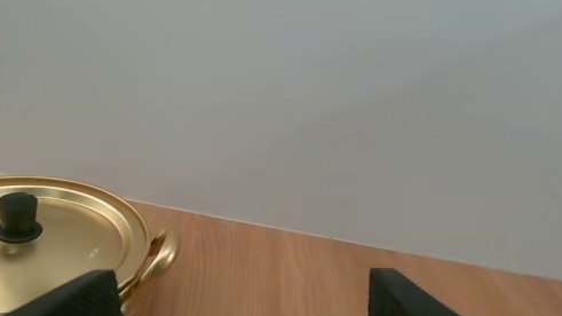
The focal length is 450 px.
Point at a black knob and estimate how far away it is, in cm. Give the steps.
Pixel: (18, 219)
Endpoints: (18, 192), (18, 243)
Size in pixels = 243 - 192 = 51 px
Physical size: about 3.0 cm
Depth = focal length * physical size / size in pixels = 450 * 3.0 / 51 = 26.5 cm
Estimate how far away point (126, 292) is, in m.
0.262
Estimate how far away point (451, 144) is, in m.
0.487
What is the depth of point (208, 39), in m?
0.430
